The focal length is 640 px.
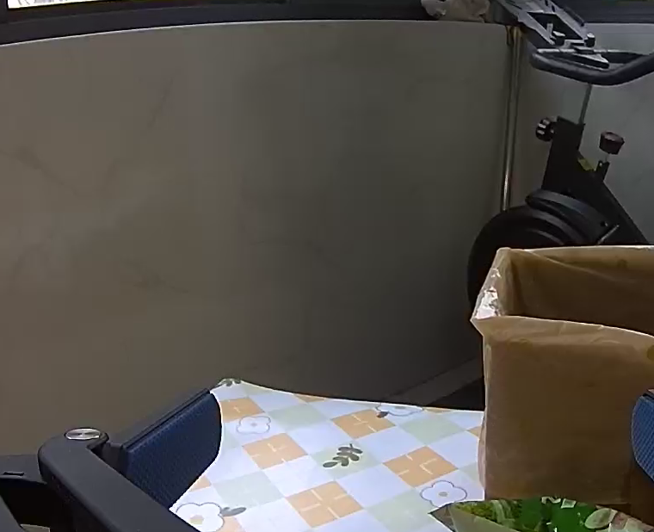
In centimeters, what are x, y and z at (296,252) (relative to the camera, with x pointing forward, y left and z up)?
(145.5, 6.9, 3.0)

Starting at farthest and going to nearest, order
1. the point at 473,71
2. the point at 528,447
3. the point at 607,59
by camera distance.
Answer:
the point at 473,71 > the point at 607,59 > the point at 528,447

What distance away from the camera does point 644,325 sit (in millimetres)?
553

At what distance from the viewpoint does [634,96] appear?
4.710 ft

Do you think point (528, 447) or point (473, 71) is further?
point (473, 71)

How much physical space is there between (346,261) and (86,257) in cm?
62.4

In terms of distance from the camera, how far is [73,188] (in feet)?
3.749

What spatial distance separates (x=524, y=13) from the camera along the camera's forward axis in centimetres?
127.7

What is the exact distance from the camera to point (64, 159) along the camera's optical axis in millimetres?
1121

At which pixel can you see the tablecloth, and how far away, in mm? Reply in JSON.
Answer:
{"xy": [333, 470], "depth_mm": 644}

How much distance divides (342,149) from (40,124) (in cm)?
68.3

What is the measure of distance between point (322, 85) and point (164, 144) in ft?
1.268

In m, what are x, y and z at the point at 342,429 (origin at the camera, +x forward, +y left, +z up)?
(0.713, -0.014, -0.185)

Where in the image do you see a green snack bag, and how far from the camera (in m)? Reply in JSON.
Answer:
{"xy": [539, 530], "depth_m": 0.370}

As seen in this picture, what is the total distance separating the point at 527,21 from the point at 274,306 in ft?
2.753

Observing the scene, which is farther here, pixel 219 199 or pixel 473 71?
pixel 473 71

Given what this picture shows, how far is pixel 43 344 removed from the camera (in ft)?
3.846

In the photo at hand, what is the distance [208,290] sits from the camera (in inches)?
53.19

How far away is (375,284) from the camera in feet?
5.257
